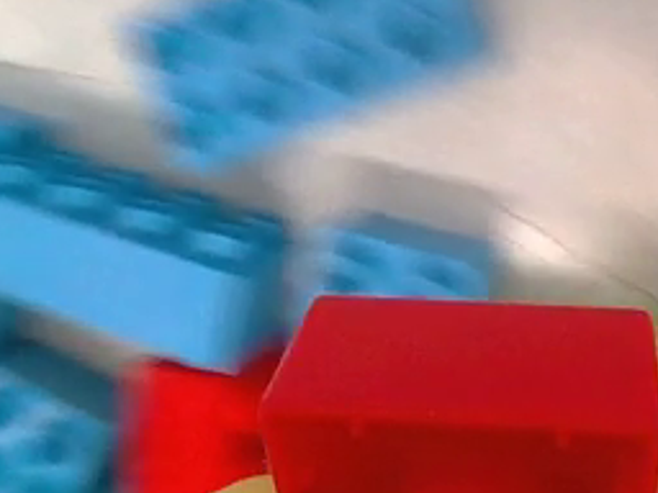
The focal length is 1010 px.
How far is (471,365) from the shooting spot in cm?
7.9

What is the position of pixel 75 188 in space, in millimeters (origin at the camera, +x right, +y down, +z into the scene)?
(-48, -12, 201)

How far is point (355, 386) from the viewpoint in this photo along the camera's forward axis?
7.8cm

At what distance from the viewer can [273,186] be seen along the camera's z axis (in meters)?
0.213

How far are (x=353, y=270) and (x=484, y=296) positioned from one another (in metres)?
0.025

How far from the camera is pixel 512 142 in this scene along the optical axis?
19.2cm

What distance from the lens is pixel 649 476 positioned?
2.83 inches

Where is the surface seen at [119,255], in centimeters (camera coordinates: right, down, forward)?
(-3.8, 0.1, 19.4)

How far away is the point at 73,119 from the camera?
229 millimetres

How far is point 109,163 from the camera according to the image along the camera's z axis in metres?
0.226

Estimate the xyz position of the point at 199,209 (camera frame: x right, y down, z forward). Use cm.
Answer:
(-2.5, -0.8, 20.6)

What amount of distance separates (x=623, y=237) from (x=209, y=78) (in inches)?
3.31

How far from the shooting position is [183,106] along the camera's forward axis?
19.6cm

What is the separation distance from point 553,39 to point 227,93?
0.204ft

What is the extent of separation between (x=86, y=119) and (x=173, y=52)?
0.041m

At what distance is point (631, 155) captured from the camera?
184 mm
